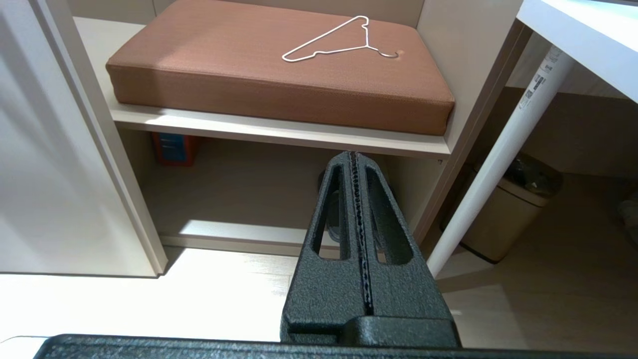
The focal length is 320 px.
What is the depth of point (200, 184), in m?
0.984
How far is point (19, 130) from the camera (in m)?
0.512
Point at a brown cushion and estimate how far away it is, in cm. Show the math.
Position in the image: (200, 63)
Edge pixels: (122, 46), (443, 79)
Span in pixels = sqrt((443 - 122)**2 + (79 - 46)**2) = 323 px
Physical span ~ 65.8 cm
Depth = focal length * physical span / span in pixels = 320 * 65.8 / 323 = 65.2 cm
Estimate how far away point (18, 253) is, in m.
0.727
